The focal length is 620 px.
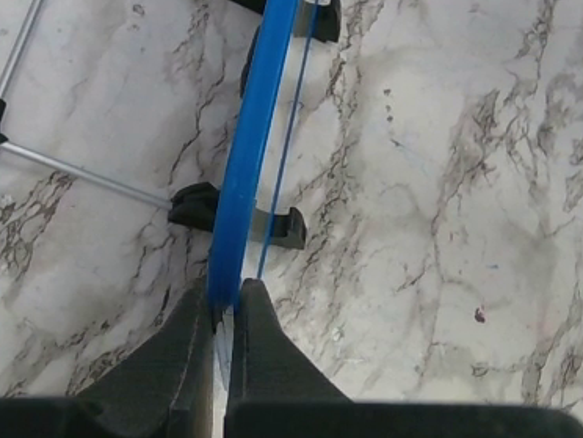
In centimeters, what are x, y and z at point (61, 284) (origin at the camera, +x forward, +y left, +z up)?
(28.3, 10.8, -3.1)

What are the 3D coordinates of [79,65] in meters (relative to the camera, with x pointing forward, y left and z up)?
(0.315, 0.111, 0.080)

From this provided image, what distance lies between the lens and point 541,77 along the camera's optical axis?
482 mm

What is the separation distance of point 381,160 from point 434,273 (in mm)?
77

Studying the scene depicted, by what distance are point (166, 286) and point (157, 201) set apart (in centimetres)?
4.4

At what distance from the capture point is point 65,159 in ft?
0.98

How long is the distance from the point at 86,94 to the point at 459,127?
0.817ft

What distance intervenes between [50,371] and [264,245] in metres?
0.12

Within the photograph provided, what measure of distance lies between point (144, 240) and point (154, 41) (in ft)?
0.38

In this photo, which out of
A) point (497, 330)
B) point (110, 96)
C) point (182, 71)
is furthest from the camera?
point (497, 330)

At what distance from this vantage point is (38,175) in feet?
0.95

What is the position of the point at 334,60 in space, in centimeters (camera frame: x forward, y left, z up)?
(39.4, -2.7, 10.1)

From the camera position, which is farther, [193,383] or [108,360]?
[108,360]

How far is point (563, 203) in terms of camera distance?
1.492ft

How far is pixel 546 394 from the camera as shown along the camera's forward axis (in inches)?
15.70

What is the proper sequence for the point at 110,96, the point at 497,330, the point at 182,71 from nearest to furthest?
the point at 110,96, the point at 182,71, the point at 497,330

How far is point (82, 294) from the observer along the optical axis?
0.29 meters

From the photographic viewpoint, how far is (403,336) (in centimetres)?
36.2

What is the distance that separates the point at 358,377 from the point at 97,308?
0.480 ft

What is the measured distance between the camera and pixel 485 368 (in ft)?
1.25

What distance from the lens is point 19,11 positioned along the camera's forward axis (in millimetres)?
308

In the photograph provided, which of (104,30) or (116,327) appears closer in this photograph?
(116,327)

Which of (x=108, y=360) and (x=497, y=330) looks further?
(x=497, y=330)
